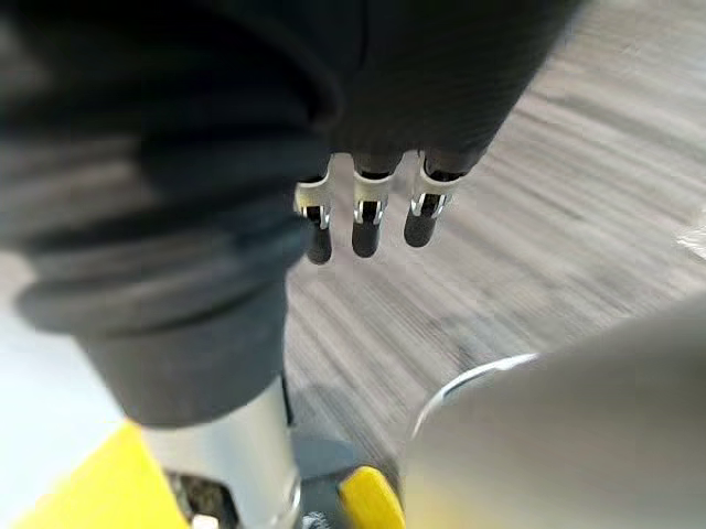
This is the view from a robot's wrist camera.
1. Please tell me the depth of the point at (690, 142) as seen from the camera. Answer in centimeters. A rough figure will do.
about 53 centimeters
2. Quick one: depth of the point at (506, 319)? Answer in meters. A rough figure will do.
about 0.56 meters
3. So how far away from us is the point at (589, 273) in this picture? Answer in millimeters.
about 532 millimeters
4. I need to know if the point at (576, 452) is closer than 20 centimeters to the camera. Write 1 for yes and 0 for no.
1
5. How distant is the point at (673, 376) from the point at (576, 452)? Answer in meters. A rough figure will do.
about 0.04 meters
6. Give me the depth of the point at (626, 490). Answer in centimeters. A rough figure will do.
about 11 centimeters
